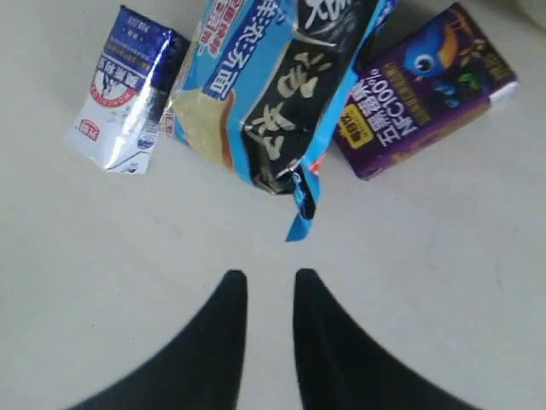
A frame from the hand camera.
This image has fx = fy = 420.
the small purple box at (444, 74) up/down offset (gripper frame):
5 cm up
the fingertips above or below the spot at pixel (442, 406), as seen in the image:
above
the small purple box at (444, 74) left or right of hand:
right
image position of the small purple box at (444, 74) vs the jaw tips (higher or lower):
higher
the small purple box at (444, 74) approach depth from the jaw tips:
11 cm
